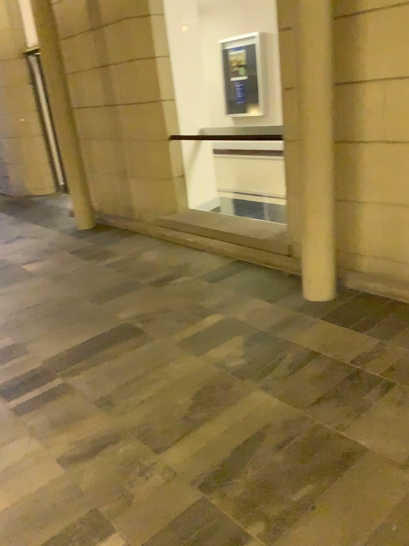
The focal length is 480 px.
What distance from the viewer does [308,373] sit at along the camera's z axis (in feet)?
7.89

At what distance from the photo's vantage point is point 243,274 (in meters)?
3.76

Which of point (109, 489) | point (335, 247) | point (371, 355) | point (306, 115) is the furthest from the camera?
point (335, 247)

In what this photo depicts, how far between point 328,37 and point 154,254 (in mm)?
2386

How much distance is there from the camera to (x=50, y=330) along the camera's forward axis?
3.19m

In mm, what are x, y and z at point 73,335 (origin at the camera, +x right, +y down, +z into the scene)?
(-847, 402, 3086)

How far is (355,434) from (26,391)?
1.67 meters

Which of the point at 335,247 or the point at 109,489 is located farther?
the point at 335,247

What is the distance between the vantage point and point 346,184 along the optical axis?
3348mm

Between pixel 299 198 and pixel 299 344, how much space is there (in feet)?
3.24

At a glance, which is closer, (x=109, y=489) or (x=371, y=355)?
(x=109, y=489)

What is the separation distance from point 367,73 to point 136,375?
2323 mm

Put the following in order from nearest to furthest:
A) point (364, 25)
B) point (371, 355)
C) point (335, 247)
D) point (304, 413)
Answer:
point (304, 413), point (371, 355), point (364, 25), point (335, 247)

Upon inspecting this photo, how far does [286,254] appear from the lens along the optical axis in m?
3.86

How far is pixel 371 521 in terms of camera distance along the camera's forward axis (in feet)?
5.22

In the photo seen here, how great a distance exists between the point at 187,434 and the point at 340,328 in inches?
46.2

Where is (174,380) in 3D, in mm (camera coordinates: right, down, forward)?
(-157, 554, 2482)

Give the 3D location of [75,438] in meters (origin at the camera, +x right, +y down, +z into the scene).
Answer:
(-0.58, 0.74, 2.14)

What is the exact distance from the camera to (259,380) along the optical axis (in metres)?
2.40

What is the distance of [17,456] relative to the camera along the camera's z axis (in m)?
2.08

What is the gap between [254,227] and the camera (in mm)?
4373

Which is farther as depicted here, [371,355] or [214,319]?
[214,319]

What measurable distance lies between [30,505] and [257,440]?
91cm
